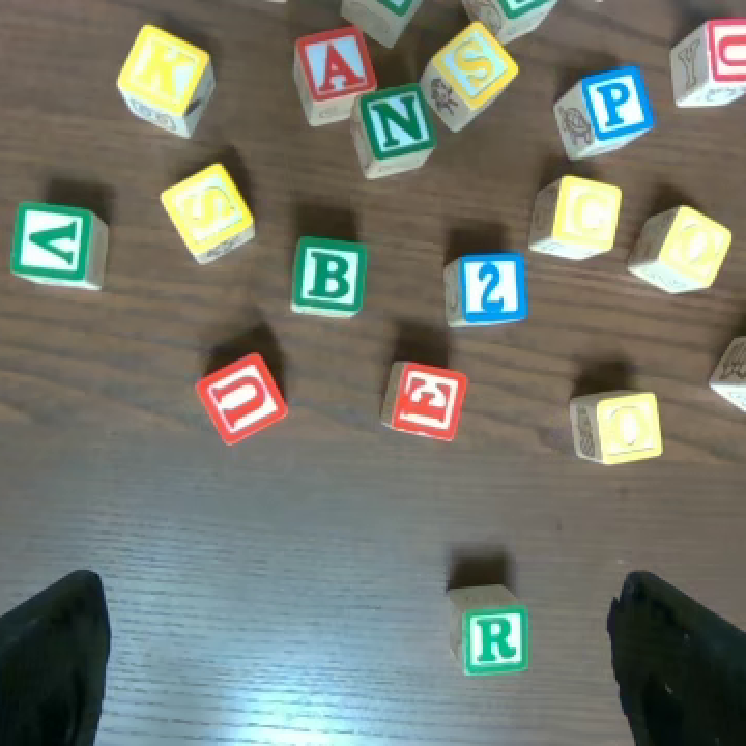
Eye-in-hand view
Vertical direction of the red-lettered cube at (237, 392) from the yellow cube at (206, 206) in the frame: down
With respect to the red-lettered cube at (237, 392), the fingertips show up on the right side of the frame.
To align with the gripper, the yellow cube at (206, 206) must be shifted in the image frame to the right.
